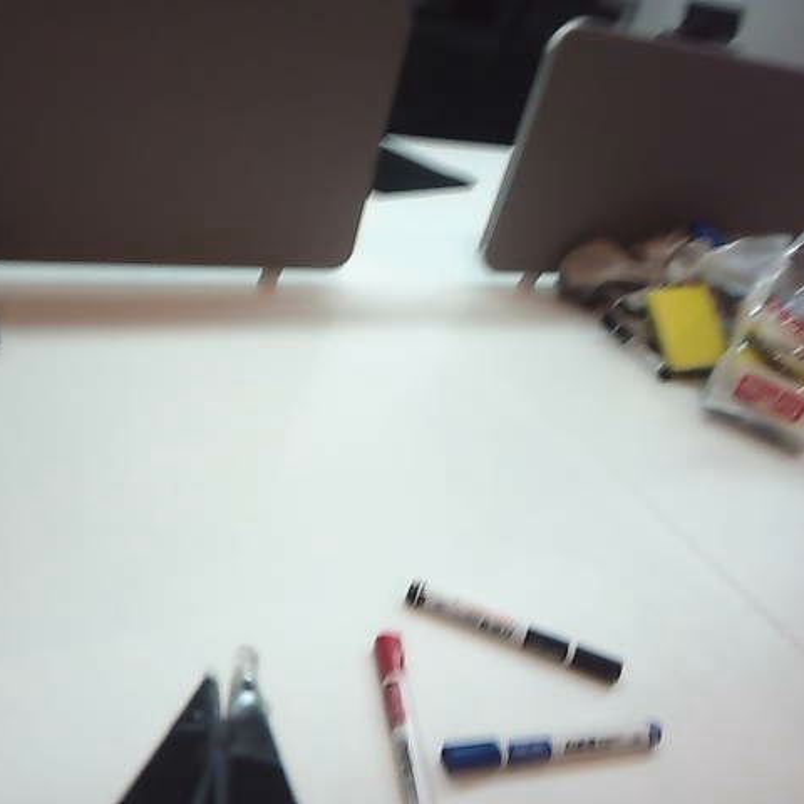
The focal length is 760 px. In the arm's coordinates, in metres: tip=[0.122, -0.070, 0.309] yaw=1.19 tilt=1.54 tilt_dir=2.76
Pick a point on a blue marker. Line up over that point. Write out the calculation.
Blue marker: pixel (551, 747)
Where the gripper would land: below the picture
Offset right in the picture ≈ 0.193 m
Offset up in the picture ≈ 0.213 m
Picture right, in the arm's axes = (cos(yaw), sin(yaw)) = (cos(1.19), sin(1.19)) = (0.372, 0.928)
Picture up, in the arm's axes = (-sin(yaw), cos(yaw)) = (-0.928, 0.372)
Move = offset right × picture right + offset up × picture up = 0.193 × (0.372, 0.928) + 0.213 × (-0.928, 0.372) = (-0.126, 0.258) m
Target = tip + move = (0.122, -0.070) + (-0.126, 0.258) = (-0.004, 0.188) m
Distance to move = √((-0.126)² + 0.258²) = 0.287 m
Already lined up (within 0.02 m)? 0.287 ≥ 0.02, so no
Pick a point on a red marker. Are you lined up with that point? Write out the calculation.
Red marker: pixel (397, 726)
Where the gripper would land: below the picture
Offset right in the picture ≈ 0.104 m
Offset up in the picture ≈ 0.214 m
Picture right, in the arm's axes = (cos(yaw), sin(yaw)) = (cos(1.19), sin(1.19)) = (0.372, 0.928)
Picture up, in the arm's axes = (-sin(yaw), cos(yaw)) = (-0.928, 0.372)
Move = offset right × picture right + offset up × picture up = 0.104 × (0.372, 0.928) + 0.214 × (-0.928, 0.372) = (-0.160, 0.176) m
Target = tip + move = (0.122, -0.070) + (-0.160, 0.176) = (-0.038, 0.106) m
Distance to move = √((-0.160)² + 0.176²) = 0.238 m
Lined up (within 0.02 m)? 0.238 ≥ 0.02, so no
